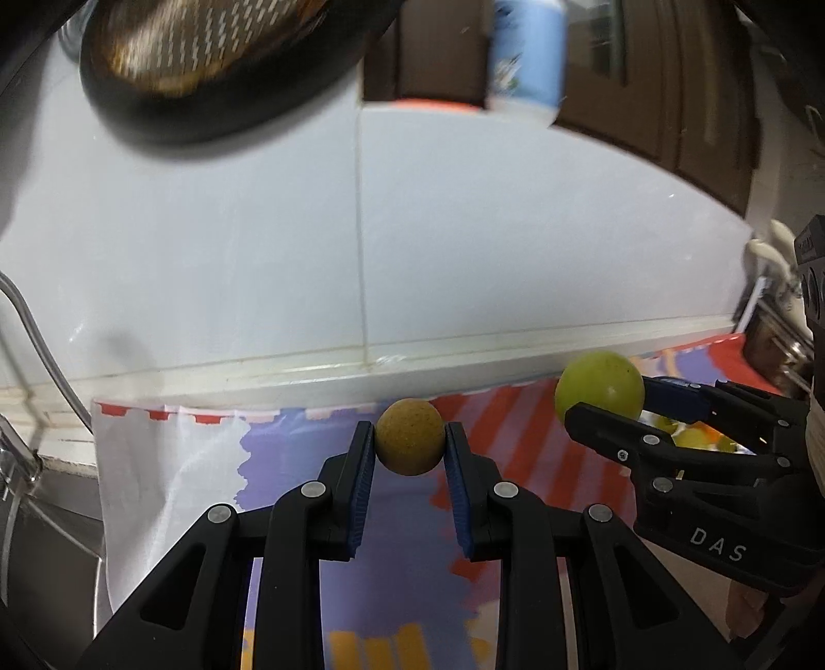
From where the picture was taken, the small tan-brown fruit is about 11 centimeters away.
